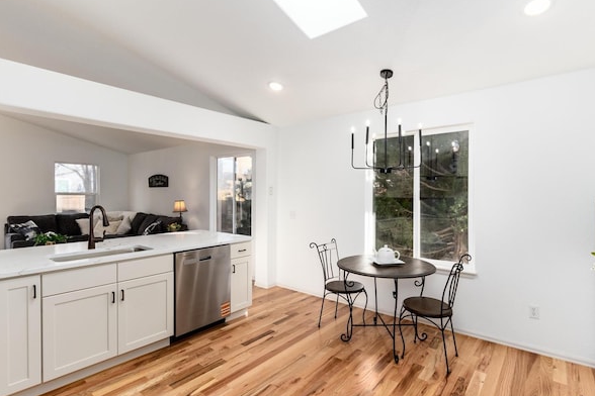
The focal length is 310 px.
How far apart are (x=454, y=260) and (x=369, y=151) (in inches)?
61.6

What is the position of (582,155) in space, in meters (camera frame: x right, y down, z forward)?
(2.32, -0.35, 2.49)

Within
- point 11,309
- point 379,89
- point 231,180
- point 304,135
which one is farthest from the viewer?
point 231,180

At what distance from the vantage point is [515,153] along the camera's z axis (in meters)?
2.78

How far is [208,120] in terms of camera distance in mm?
3815

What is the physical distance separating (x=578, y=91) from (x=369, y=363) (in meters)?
2.82

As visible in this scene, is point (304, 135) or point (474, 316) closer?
point (474, 316)

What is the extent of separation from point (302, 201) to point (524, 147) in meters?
2.65

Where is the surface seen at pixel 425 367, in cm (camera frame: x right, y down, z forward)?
(104, 137, 249)

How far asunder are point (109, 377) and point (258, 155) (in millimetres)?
3185

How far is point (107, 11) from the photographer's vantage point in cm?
294

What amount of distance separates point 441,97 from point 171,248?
10.1 ft

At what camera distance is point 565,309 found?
8.41 feet

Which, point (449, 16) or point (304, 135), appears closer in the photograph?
point (449, 16)

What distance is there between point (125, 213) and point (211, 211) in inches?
99.7

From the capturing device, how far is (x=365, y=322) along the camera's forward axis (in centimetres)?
343

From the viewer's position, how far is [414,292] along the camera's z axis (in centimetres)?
340

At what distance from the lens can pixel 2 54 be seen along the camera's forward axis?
137 inches

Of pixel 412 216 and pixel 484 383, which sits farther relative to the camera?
pixel 412 216

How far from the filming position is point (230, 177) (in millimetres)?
5662

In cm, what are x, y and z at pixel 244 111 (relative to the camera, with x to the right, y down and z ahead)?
(-75, -123, 447)

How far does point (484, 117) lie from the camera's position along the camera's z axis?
2.96 m

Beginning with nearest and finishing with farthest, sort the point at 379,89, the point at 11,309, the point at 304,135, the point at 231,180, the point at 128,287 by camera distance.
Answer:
the point at 11,309
the point at 128,287
the point at 379,89
the point at 304,135
the point at 231,180
